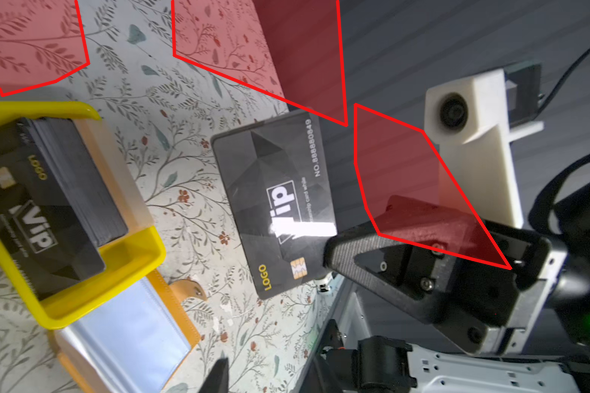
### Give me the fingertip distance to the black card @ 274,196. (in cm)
7.6 centimetres.

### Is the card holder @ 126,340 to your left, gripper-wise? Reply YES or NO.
YES.

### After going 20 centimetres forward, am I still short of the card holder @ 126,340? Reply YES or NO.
NO.

